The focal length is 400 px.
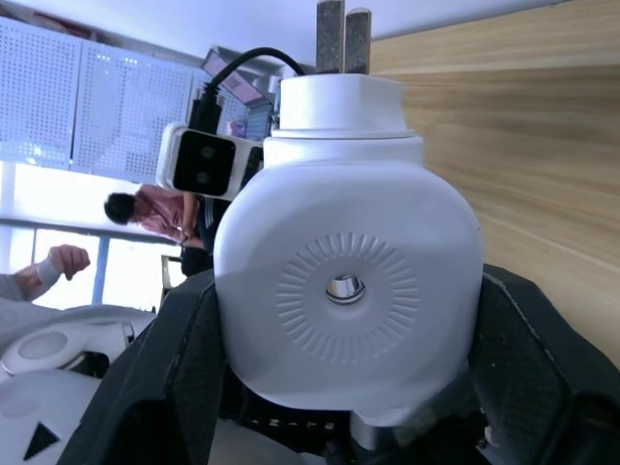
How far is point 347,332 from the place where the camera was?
0.08m

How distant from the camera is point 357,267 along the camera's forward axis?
80mm

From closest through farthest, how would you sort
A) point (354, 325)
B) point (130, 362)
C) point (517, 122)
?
1. point (130, 362)
2. point (354, 325)
3. point (517, 122)

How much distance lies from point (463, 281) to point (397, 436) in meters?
0.46

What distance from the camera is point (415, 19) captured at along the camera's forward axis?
51.5 cm

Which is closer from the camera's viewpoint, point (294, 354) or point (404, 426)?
point (294, 354)

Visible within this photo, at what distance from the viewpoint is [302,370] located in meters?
0.09

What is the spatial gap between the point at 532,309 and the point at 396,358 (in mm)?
30

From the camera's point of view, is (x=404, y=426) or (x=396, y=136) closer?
(x=396, y=136)

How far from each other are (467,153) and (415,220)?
0.37 metres

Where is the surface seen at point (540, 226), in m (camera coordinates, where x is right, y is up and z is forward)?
(0.193, 0.004, 0.324)

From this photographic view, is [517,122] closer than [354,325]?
No

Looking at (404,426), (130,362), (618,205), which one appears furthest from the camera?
(404,426)

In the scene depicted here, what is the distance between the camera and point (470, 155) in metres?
0.40

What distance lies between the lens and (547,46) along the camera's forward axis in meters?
0.34

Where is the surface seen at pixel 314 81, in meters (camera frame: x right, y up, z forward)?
(0.001, 0.030, 0.079)

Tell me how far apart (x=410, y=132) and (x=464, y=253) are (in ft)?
0.09

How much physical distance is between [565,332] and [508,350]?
0.036ft

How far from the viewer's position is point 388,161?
0.08 metres

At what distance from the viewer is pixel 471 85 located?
416 mm

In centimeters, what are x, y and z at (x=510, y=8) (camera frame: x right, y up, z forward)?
(20.6, 22.9, 39.6)

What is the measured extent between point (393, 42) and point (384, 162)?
1.837 feet

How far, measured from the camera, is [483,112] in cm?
39.6
